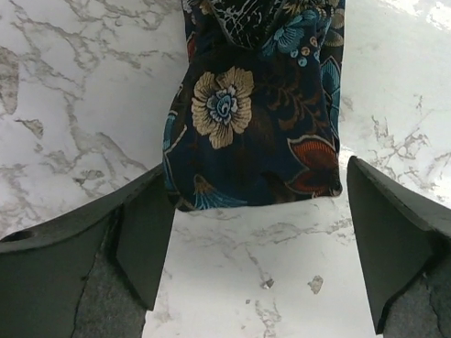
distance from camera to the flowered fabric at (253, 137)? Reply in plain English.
The photo places the flowered fabric at a depth of 4.3 inches.
